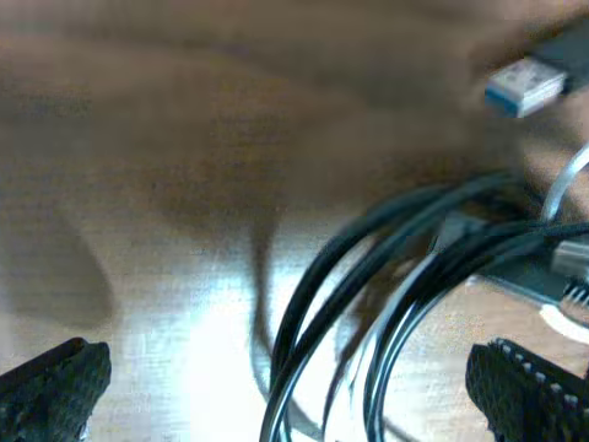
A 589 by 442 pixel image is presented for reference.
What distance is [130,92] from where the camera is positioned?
0.091 meters

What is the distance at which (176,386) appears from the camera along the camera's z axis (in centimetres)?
11.3

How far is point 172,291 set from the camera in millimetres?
106

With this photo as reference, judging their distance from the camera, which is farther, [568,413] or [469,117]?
[469,117]

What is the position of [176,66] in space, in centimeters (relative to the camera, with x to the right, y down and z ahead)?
(-2.7, -3.5, 9.1)

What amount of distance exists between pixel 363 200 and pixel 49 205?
0.078 meters

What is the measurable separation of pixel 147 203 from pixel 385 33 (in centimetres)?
7.1

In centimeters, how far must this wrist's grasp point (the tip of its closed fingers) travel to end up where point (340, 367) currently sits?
3.1

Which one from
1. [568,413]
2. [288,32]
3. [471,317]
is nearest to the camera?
[568,413]

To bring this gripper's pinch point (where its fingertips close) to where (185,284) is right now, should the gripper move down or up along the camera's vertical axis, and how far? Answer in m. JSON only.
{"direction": "up", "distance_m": 0.017}

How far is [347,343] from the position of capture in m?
0.118

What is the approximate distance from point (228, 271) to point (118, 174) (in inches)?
1.45

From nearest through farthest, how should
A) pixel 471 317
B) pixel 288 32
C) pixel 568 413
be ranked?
pixel 568 413, pixel 288 32, pixel 471 317

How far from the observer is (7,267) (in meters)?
0.097

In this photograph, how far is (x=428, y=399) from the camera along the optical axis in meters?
0.128

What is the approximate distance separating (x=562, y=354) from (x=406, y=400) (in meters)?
0.055

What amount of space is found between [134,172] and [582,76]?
11.2 centimetres

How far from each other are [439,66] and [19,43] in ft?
0.320

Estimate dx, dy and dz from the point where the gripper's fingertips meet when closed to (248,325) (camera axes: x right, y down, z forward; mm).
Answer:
(-11, -5, 16)

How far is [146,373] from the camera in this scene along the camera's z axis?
111 millimetres

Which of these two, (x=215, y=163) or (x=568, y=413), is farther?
(x=215, y=163)

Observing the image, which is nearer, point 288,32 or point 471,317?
point 288,32

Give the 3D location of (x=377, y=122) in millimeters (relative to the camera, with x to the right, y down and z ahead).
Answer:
(21, -25, 102)

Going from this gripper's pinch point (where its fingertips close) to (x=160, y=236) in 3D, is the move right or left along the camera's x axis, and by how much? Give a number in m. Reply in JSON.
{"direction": "left", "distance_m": 0.032}

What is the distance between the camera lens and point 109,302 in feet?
0.340

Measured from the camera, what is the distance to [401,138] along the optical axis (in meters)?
0.104

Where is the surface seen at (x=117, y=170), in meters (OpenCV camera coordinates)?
(-0.043, -0.012, 0.095)
